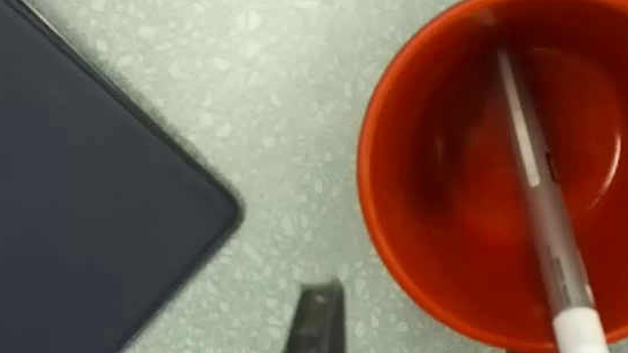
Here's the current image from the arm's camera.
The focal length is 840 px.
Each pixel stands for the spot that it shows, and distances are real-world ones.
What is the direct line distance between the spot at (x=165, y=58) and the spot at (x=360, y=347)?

about 12.5cm

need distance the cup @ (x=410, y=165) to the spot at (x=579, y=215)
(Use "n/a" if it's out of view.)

about 6.4cm

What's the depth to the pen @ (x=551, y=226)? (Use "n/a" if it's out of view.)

about 22.3cm

